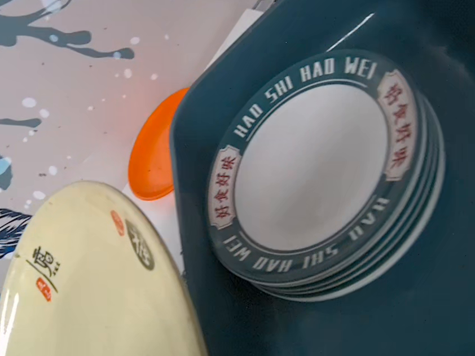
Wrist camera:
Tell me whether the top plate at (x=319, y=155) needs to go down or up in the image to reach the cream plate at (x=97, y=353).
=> Down.
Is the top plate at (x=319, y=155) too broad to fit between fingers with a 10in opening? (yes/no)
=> No.
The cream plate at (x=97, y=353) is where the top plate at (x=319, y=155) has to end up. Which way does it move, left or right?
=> Left.
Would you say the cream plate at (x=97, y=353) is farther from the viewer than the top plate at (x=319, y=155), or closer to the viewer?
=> Closer.
